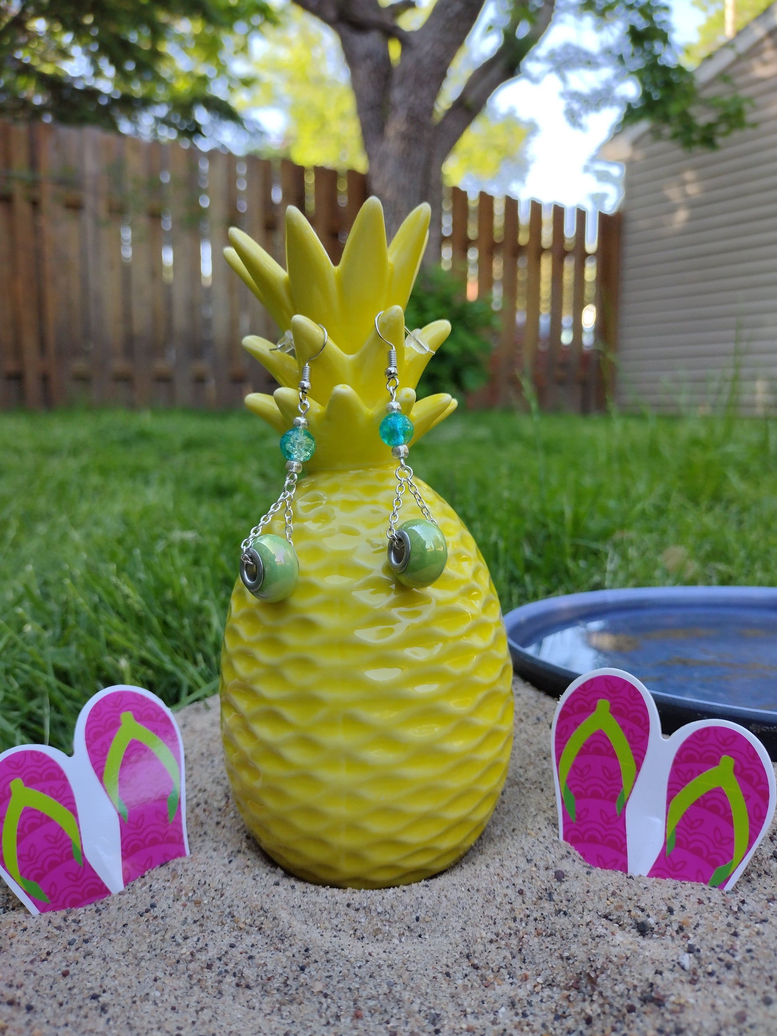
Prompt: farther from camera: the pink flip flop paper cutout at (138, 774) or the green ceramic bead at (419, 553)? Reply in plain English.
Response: The pink flip flop paper cutout is further.

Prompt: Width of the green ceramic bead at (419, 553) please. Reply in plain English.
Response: Close to 14mm.

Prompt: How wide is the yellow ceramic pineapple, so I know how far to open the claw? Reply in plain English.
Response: My estimate is 56mm.

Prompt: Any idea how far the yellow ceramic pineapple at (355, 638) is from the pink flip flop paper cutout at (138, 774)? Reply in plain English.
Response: 64mm

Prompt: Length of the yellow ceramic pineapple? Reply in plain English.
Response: It's about 145mm long.

